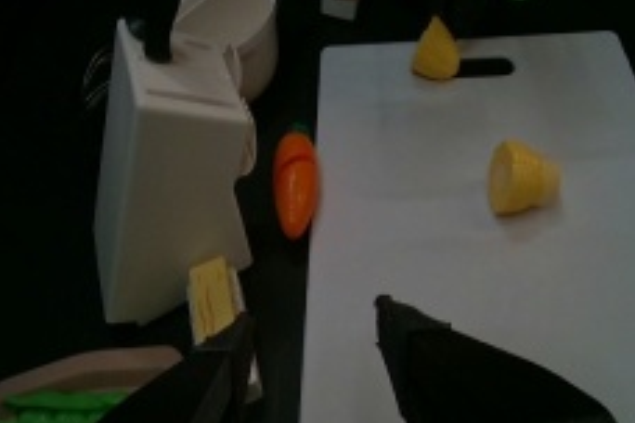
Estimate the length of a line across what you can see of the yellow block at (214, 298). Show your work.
Physical size ~ 3.1 cm
Edge pixels: (190, 303), (239, 295)
Size in pixels = sqrt((239 - 190)**2 + (303 - 295)**2) = 50 px
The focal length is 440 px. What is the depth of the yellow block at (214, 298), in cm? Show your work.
Distance = focal length * physical size / size in pixels = 440 * 3.1 / 50 = 27.3 cm
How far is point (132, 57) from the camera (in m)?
0.23
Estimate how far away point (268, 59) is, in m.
0.37
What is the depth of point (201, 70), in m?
0.25
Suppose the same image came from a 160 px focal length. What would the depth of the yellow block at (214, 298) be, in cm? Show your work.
Distance = focal length * physical size / size in pixels = 160 * 3.1 / 50 = 9.9 cm
